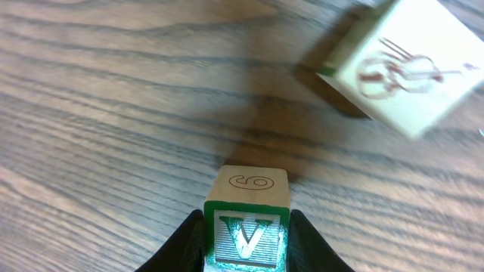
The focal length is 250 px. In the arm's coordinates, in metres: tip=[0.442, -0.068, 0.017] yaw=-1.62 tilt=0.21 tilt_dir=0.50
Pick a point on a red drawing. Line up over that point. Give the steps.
Red drawing: pixel (397, 64)
Spot straight below the gripper: (240, 223)
Offset right in the picture ≈ 0.043 m
Offset up in the picture ≈ 0.059 m
Picture right, in the arm's axes = (cos(yaw), sin(yaw)) = (cos(-1.62), sin(-1.62)) = (-0.049, -0.999)
Picture up, in the arm's axes = (-sin(yaw), cos(yaw)) = (0.999, -0.049)
Move = offset right * picture right + offset up * picture up = 0.043 * (-0.049, -0.999) + 0.059 * (0.999, -0.049) = (0.057, -0.046) m
Goal = tip + move = (0.442, -0.068) + (0.057, -0.046) = (0.499, -0.114) m
Length of the move = sqrt(0.057^2 + (-0.046)^2) = 0.073 m
Lined up before moving (within 0.02 m)? 0.073 >= 0.02, so no
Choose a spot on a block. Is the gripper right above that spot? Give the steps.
Block: pixel (246, 226)
Spot straight below the gripper: (240, 223)
Offset right in the picture ≈ 0.004 m
Offset up in the picture ≈ 0.006 m
Picture right, in the arm's axes = (cos(yaw), sin(yaw)) = (cos(-1.62), sin(-1.62)) = (-0.049, -0.999)
Picture up, in the arm's axes = (-sin(yaw), cos(yaw)) = (0.999, -0.049)
Move = offset right * picture right + offset up * picture up = 0.004 * (-0.049, -0.999) + 0.006 * (0.999, -0.049) = (0.006, -0.004) m
Goal = tip + move = (0.442, -0.068) + (0.006, -0.004) = (0.448, -0.072) m
Length of the move = sqrt(0.006^2 + (-0.004)^2) = 0.007 m
Lined up (within 0.02 m)? 0.007 < 0.02, so yes
